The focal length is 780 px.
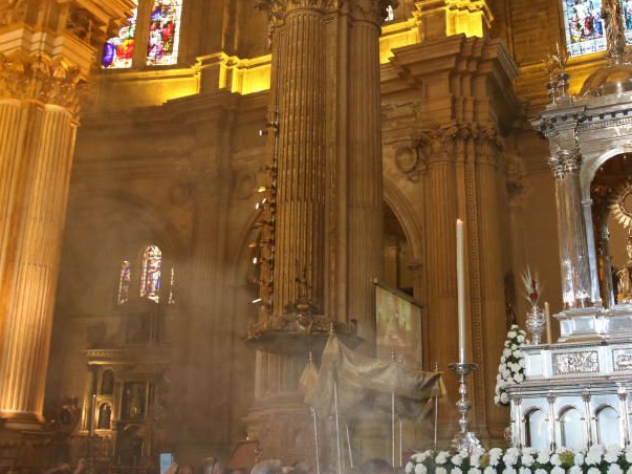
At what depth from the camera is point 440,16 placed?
19220mm

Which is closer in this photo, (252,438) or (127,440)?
(252,438)

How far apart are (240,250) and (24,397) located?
23.2 ft

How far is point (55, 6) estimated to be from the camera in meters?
18.8

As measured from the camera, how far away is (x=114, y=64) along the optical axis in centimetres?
2511

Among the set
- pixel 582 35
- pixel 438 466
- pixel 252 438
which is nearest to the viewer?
pixel 438 466

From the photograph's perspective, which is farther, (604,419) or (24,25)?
(24,25)

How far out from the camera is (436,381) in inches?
346

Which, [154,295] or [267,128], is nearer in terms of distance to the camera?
[267,128]

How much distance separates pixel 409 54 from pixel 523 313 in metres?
6.92

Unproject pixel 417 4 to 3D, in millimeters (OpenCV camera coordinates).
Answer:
(2600, -5940, 19634)

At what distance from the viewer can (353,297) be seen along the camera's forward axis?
906 cm

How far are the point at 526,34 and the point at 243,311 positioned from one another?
1134 cm

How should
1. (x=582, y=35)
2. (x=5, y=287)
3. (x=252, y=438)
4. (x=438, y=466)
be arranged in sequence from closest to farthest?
1. (x=438, y=466)
2. (x=252, y=438)
3. (x=5, y=287)
4. (x=582, y=35)

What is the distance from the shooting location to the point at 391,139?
19853mm

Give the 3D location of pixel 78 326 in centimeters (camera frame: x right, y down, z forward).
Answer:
(-681, 257, 2318)

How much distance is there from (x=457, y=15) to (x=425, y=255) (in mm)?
6193

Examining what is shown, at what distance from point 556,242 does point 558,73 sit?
8727 millimetres

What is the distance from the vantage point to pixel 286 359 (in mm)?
8840

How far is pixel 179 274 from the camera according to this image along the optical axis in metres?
22.0

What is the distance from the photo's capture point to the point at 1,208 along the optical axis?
17.2 metres

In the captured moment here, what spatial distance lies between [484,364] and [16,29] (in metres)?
13.0

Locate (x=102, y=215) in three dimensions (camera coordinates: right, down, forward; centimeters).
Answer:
(-636, -65, 2395)
